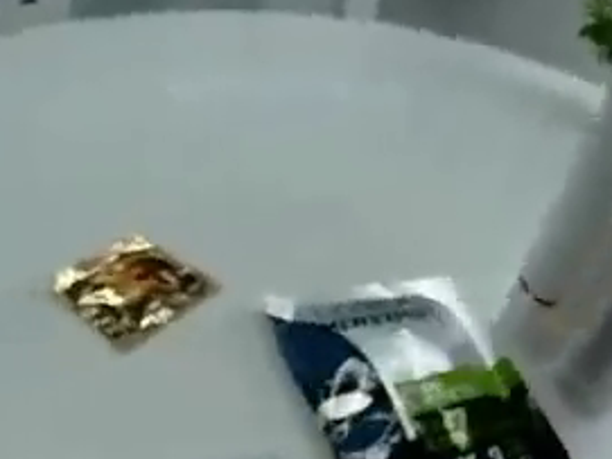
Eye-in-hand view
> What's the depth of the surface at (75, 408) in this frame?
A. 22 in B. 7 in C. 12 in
B. 7 in
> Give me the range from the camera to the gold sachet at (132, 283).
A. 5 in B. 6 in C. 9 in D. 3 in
C. 9 in
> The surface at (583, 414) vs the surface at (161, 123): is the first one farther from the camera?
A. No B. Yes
A. No
